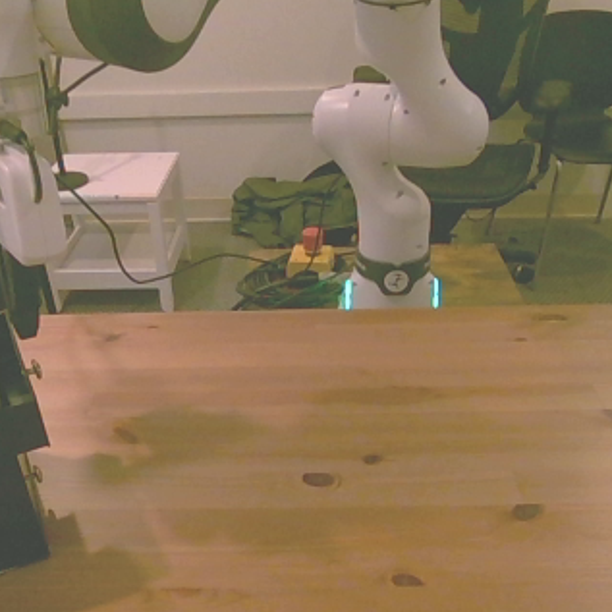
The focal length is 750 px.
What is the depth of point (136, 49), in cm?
53.8
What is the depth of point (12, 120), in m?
0.559
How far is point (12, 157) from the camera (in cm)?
53.4
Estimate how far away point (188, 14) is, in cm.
54.6
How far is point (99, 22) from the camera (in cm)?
52.2
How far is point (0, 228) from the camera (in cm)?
57.6
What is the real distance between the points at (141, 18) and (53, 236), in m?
0.166
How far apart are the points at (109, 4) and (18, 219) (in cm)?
16.1
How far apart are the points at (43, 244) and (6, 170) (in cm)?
5.6
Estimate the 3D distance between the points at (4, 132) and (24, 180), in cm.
4.3
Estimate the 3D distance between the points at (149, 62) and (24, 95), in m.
0.098
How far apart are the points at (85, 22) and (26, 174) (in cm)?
11.5
